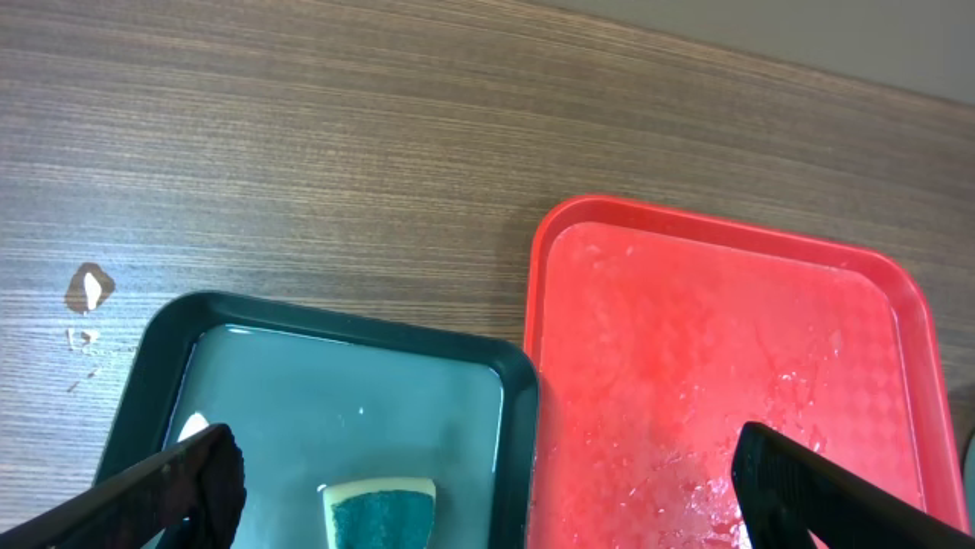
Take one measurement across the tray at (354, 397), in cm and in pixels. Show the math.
Actual size ≈ 19.0 cm
Edges: (123, 401), (530, 471)
Size in the image = √((530 - 123)² + (471 - 401)²) = 413 px
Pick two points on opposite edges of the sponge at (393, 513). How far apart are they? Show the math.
Actual size ≈ 5.0 cm
Edges: (325, 513), (433, 513)
Size in the image = 433 - 325 = 108 px
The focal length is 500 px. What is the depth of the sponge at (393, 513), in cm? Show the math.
Depth = focal length × actual size / size in the image = 500 × 5.0 / 108 = 23.1 cm
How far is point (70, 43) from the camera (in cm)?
29.7
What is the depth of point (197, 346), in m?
0.259
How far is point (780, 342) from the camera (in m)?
0.335
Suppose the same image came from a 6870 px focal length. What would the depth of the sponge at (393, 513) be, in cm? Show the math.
Depth = focal length × actual size / size in the image = 6870 × 5.0 / 108 = 318.1 cm
